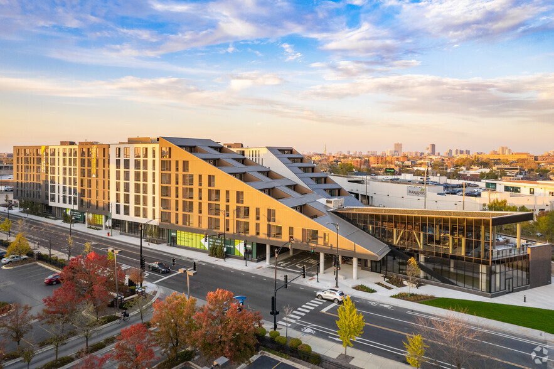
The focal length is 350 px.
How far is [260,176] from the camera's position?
72875 mm

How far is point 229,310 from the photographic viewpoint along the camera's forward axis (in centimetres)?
2986

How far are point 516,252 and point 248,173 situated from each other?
46.9 metres

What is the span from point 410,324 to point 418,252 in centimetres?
1698

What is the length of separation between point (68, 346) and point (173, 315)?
1325cm

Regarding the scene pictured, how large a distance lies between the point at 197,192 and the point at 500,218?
51202 millimetres

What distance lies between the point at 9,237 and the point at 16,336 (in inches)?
2383

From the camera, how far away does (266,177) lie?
73750 mm

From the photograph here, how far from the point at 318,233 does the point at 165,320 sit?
101 feet

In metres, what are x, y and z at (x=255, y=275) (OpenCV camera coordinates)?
(-3.34, 14.31, 54.44)

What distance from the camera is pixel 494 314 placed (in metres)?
40.9

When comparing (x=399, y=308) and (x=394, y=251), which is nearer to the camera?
(x=399, y=308)

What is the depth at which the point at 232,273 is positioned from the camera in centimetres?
5566

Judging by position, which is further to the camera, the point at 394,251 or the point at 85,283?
the point at 394,251

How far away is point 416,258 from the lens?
53.2 metres

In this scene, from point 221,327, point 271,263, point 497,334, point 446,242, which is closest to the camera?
point 221,327

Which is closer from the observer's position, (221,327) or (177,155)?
(221,327)

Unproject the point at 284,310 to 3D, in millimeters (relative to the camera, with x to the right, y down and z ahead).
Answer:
(884, 14837, 40750)

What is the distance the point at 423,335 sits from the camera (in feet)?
115

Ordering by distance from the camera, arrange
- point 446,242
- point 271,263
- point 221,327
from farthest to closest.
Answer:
point 271,263, point 446,242, point 221,327

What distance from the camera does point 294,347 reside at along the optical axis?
31.7 meters

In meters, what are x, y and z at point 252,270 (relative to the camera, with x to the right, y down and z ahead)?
(-4.03, 14.11, 57.19)

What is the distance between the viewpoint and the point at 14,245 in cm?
5838
